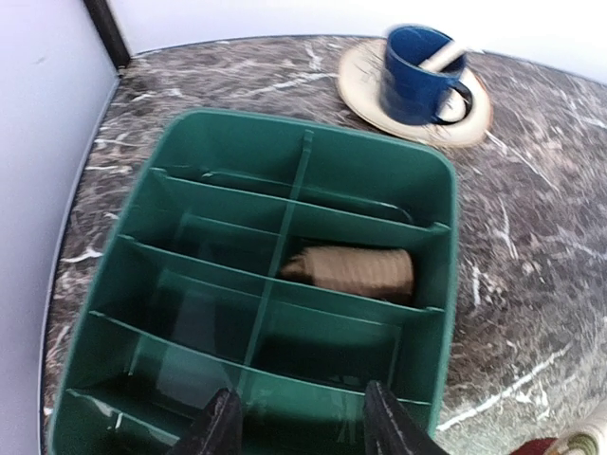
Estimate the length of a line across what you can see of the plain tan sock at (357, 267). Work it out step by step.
Real size ≈ 9.3 cm
Endpoints: (295, 255), (413, 279)
Apparent size = √((413 - 295)² + (279 - 255)²) = 120 px
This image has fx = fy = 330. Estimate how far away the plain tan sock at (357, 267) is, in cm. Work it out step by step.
Depth = focal length × real size / apparent size = 330 × 9.3 / 120 = 25.6 cm
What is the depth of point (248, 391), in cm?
23.6
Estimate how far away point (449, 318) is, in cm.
17.9
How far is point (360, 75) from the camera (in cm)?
37.3
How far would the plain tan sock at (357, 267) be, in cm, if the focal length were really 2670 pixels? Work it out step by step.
Depth = focal length × real size / apparent size = 2670 × 9.3 / 120 = 206.9 cm
